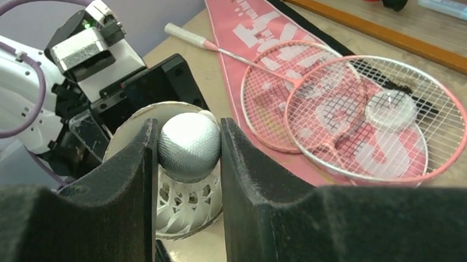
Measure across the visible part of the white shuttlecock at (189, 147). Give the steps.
Real size: about 2.5 cm
Opposite edges: (189, 113), (189, 181)
Size in pixels = 181 - 113 = 68 px
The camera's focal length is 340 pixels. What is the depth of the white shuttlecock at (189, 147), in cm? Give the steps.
Depth = focal length * real size / size in pixels = 340 * 2.5 / 68 = 12.5 cm
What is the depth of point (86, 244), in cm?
4.9
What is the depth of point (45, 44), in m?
0.786
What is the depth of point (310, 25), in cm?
67.4
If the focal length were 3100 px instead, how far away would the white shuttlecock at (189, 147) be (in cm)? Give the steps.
Depth = focal length * real size / size in pixels = 3100 * 2.5 / 68 = 114.0 cm
